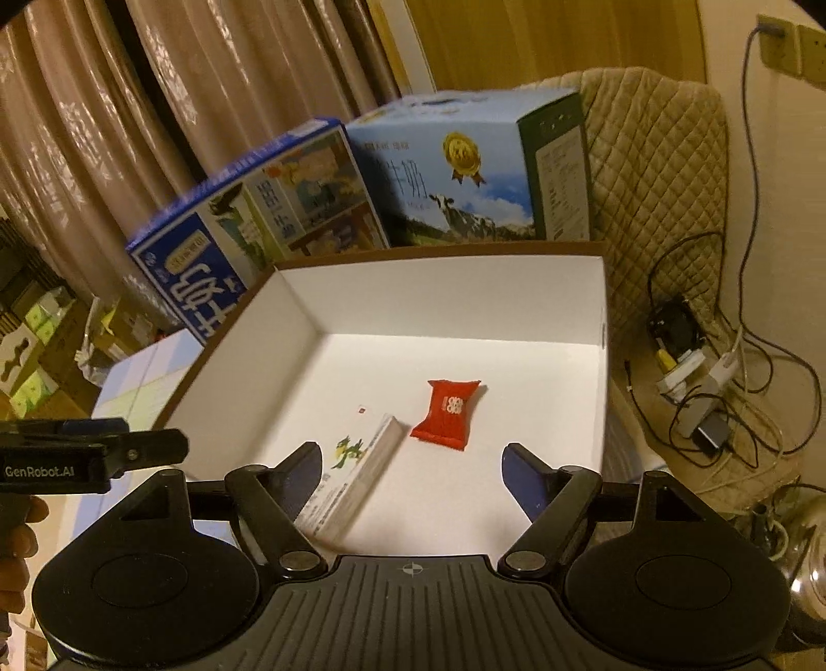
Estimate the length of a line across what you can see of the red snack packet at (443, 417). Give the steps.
Physical size ≈ 5.8 cm
Edges: (437, 445), (451, 381)
Size in the image = √((451 − 437)² + (445 − 381)²) = 66 px
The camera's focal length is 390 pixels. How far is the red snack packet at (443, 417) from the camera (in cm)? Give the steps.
Distance from the camera = focal length × physical size / size in the image = 390 × 5.8 / 66 = 34.3 cm
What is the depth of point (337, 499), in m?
0.295
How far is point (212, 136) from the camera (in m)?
1.100
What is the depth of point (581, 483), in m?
0.083
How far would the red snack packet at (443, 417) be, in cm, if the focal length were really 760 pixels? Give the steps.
Distance from the camera = focal length × physical size / size in the image = 760 × 5.8 / 66 = 66.8 cm
